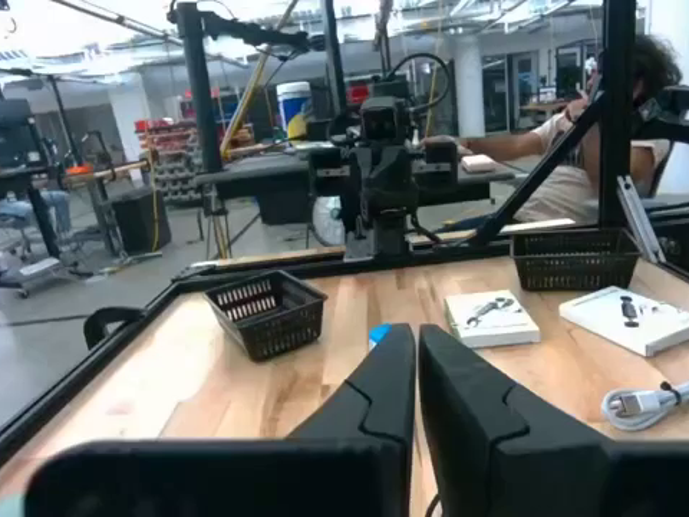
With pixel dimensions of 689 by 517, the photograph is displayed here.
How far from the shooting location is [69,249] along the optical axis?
371.8 cm

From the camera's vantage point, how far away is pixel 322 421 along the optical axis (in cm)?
6.2

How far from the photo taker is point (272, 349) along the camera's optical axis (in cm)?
51.4

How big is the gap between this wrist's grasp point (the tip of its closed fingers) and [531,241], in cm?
56.4

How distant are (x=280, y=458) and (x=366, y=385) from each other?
0.129 ft

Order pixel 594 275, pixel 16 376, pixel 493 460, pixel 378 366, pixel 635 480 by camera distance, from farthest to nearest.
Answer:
pixel 16 376
pixel 594 275
pixel 378 366
pixel 493 460
pixel 635 480

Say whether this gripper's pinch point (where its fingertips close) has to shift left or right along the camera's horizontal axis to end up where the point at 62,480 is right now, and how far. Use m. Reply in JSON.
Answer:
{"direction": "left", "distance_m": 0.038}

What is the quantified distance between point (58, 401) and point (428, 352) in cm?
51.3

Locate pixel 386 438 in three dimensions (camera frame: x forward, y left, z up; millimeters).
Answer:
(56, -5, -22)

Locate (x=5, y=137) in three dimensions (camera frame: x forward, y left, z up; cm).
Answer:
(335.8, 235.6, 84.3)

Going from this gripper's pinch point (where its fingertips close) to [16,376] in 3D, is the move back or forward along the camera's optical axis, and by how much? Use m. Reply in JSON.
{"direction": "forward", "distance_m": 2.002}

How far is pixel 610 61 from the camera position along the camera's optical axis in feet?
2.09

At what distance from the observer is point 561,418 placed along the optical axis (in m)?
0.06

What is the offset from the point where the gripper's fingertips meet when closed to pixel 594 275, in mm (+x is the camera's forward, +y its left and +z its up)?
(436, -287, 0)

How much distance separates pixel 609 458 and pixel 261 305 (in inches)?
24.64

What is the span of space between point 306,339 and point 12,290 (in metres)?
3.37

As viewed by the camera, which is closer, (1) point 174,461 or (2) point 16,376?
(1) point 174,461

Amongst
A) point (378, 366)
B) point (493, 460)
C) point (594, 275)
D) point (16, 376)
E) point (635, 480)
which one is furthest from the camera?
point (16, 376)

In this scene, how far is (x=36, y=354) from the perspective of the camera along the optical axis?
2.29 meters

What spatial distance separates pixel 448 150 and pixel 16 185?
3694mm

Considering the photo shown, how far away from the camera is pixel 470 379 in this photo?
7.4 cm

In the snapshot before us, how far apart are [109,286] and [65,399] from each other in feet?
9.04

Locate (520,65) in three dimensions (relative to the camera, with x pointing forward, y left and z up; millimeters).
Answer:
(3876, -1501, 1647)

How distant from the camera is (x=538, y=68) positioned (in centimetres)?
387.0

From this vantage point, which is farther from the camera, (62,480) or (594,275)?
(594,275)

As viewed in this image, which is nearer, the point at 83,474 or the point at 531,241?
the point at 83,474

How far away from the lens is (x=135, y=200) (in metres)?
3.49
